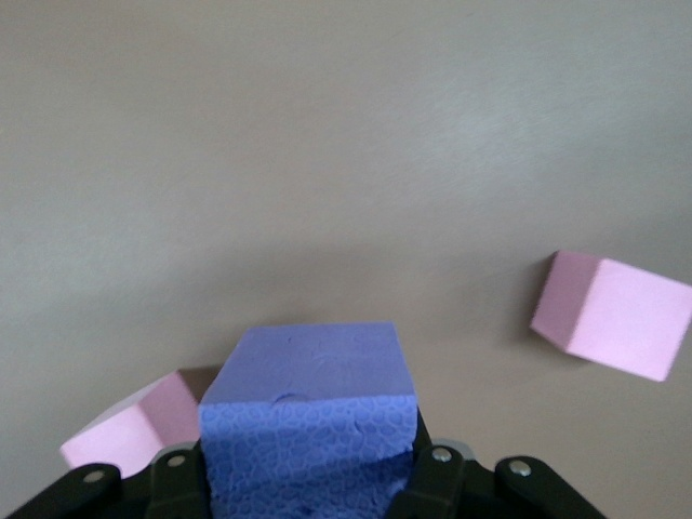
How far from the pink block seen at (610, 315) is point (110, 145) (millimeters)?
357 mm.
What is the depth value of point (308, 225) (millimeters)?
307 mm.
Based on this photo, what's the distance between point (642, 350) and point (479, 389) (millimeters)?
112 mm.
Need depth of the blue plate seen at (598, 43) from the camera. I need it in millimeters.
No blue plate in this image.
